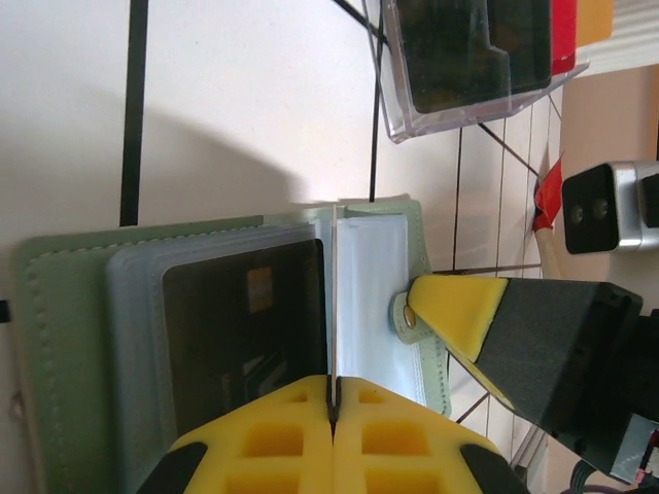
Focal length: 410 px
From the viewpoint of this photo, the black card near [242, 329] is 10.8 cm away.
Between the point at [99, 120] and the black card near [242, 329], the distance is 5.9 cm.
In this photo, of the point at [342, 227] and the point at [166, 313], the more distant one is the point at [342, 227].
Of the point at [288, 148] and the point at [487, 329], the one in front from the camera's view is the point at [288, 148].
Comparing the point at [267, 208] with the point at [99, 120], the object at greater depth is the point at [267, 208].
By my estimate, the point at [166, 206] is 9.4 cm from the camera.
